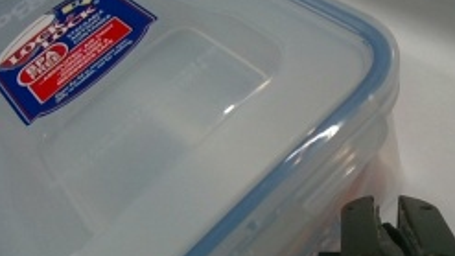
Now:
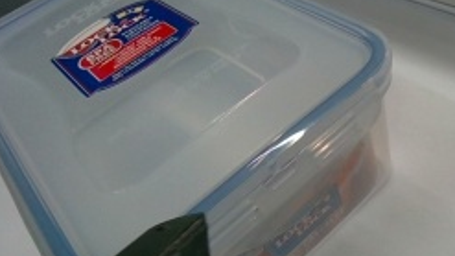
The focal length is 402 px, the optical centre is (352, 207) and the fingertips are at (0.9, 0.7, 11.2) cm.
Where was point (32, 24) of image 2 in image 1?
out of view
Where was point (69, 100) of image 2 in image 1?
[7, 127]
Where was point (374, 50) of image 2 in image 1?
[377, 52]
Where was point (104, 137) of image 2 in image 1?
[50, 180]
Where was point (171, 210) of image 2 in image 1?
out of view
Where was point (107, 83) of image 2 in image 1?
[50, 106]
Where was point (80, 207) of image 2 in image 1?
out of view
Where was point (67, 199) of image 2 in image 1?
out of view
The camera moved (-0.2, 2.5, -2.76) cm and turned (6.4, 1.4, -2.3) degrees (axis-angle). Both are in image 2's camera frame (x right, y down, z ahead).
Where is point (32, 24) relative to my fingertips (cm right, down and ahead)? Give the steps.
Match in image 1: out of view, so can't triangulate
Estimated depth ≈ 17.7 cm
Right of the camera ≈ -14.3 cm
Down from the camera ≈ -8.1 cm
From the fingertips = (right, down, depth) − fingertips = (-14.3, -8.1, 17.7) − (0.9, 0.7, 11.2) = (-15.2, -8.8, 6.5) cm
If I closed now, would that point be between the fingertips? no
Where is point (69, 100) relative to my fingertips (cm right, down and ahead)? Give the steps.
Match in image 1: (7, 127)
Lens distortion: small
With the camera's turn undone = (7, 127) rotated by (-6.4, -1.4, 2.3) degrees = (-1, 158)
Shift in x = -1 − 69 = -70 px
Pixels from centre = -1 − 352 = -353 px
Depth = (focal length × move right − pixels from centre × move ahead) ÷ shift = (402 × (-0.2) − (-353) × (-2.76)) ÷ (-70) = (-80.4 − 974.28) ÷ (-70) = -1054.68 ÷ (-70) = 15.1 cm
Right of the camera ≈ -10.8 cm
Down from the camera ≈ -4.1 cm
From the fingertips = (right, down, depth) − fingertips = (-10.8, -4.1, 15.1) − (0.9, 0.7, 11.2) = (-11.7, -4.8, 3.9) cm
If I closed now, would that point be between the fingertips? no
